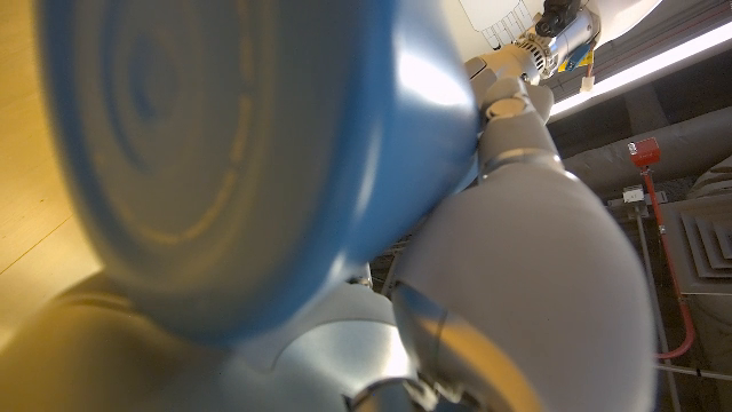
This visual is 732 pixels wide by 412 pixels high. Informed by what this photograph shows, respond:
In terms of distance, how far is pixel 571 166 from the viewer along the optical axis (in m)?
2.519
